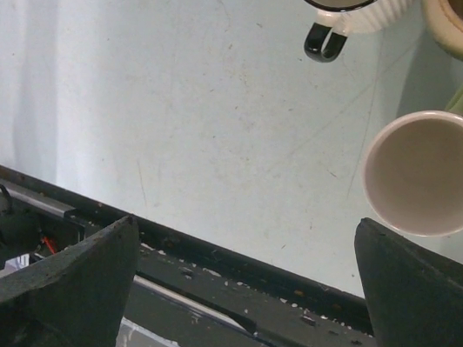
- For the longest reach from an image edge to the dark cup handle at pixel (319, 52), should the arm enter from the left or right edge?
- left
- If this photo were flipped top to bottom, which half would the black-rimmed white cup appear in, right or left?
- right
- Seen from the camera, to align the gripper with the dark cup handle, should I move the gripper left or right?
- right
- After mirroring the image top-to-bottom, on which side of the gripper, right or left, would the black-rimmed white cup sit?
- right
